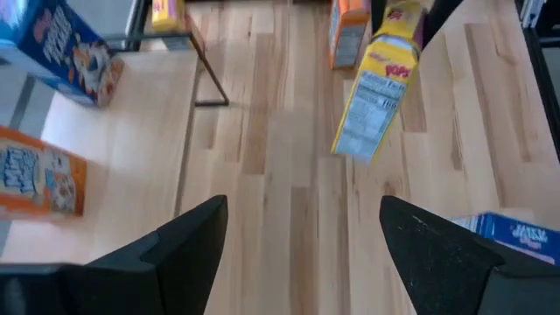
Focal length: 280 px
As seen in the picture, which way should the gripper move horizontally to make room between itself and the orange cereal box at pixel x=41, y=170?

Right

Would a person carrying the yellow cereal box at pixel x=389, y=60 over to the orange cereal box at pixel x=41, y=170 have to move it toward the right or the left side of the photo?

Left

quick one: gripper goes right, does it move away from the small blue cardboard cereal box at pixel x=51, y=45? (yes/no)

Yes

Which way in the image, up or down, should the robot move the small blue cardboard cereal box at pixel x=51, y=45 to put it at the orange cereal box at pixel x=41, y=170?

Down

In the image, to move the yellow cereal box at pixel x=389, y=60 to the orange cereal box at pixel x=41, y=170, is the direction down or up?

Down

